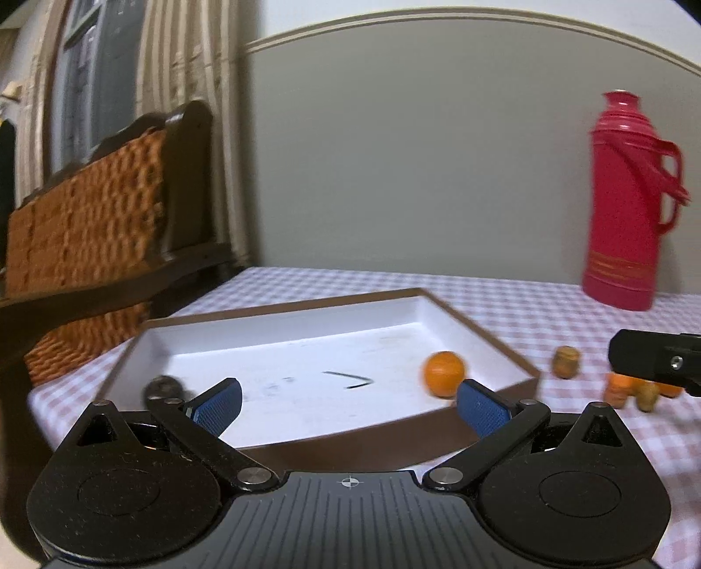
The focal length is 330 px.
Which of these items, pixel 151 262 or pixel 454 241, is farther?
pixel 454 241

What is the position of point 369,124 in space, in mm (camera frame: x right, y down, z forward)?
(39, -346, 575)

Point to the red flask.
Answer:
[626, 201]

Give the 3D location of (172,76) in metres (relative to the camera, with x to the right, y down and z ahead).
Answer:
(-0.436, -0.552, 0.572)

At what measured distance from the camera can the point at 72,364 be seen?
578mm

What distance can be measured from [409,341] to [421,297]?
0.06m

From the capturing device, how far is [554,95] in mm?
437

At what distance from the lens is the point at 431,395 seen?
0.26 meters

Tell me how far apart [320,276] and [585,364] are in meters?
0.47

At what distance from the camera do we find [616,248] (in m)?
0.39

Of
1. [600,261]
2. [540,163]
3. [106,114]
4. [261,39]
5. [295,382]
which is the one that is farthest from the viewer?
[106,114]

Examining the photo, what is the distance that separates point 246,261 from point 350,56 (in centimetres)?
51.1

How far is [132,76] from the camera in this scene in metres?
0.83

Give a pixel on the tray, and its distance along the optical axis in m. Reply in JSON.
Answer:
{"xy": [281, 321], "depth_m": 0.351}

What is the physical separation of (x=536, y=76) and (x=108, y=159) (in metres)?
0.98

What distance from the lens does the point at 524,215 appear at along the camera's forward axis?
0.54m

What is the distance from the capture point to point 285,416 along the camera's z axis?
0.24 metres

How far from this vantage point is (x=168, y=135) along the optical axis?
1.743ft

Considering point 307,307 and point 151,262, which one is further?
point 151,262
